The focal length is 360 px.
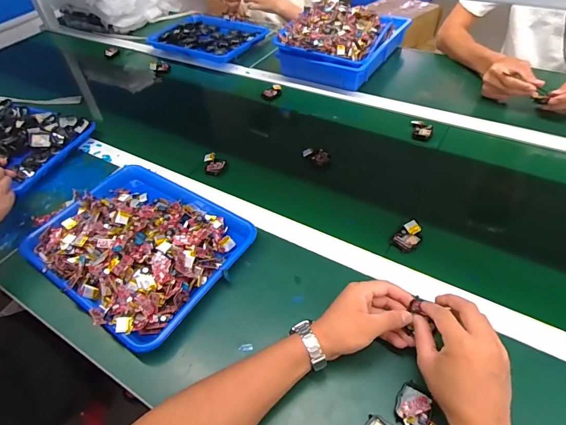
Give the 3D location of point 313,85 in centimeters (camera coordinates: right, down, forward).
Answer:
(7.9, -32.7, 92.6)

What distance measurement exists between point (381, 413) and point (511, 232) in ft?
2.721

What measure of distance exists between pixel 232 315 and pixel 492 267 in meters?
0.418

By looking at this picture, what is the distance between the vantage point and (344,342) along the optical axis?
0.418m

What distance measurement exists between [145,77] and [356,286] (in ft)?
3.971

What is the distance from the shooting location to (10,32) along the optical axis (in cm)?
164.9

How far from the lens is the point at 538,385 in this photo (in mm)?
426

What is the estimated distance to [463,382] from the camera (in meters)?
0.349

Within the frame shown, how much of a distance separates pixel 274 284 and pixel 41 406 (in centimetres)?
48.7

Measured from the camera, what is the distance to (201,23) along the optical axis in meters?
1.148

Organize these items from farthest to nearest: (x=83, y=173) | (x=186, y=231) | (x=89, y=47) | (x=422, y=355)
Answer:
(x=89, y=47) → (x=83, y=173) → (x=186, y=231) → (x=422, y=355)

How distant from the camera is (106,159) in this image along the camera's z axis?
75.5 cm

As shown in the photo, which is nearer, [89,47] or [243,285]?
[243,285]

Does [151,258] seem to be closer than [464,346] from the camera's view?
No

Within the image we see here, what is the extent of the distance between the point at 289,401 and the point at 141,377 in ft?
0.668

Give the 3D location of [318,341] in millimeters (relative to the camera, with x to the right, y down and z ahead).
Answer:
(41, 148, 418)

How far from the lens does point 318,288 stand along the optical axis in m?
0.525

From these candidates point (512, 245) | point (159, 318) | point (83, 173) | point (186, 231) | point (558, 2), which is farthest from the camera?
point (512, 245)

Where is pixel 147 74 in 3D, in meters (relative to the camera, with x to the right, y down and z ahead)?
(-0.491, -0.502, 1.304)

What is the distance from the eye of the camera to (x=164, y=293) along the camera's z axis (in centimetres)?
50.0

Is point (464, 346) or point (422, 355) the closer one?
point (464, 346)

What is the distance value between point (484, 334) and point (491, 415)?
0.072m

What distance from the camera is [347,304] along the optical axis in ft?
1.416
